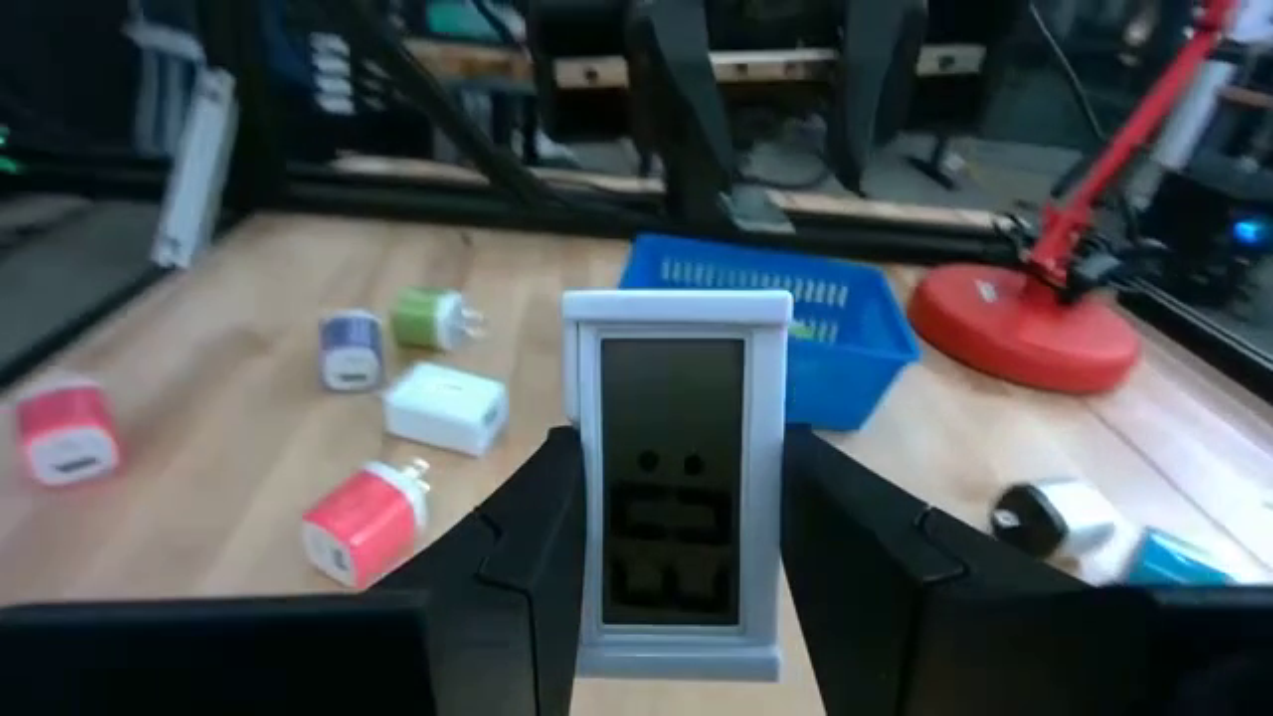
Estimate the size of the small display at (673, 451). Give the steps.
Real span ≈ 4.8 cm
Edges: (673, 339), (673, 623)
Span in pixels = 623 - 339 = 284 px
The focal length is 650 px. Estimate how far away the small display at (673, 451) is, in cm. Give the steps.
Distance = focal length * real span / span in pixels = 650 * 4.8 / 284 = 11.0 cm
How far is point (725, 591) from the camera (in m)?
0.107
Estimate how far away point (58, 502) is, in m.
0.253
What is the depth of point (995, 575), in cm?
5.9
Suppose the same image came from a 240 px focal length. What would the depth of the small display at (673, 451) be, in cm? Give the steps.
Distance = focal length * real span / span in pixels = 240 * 4.8 / 284 = 4.1 cm
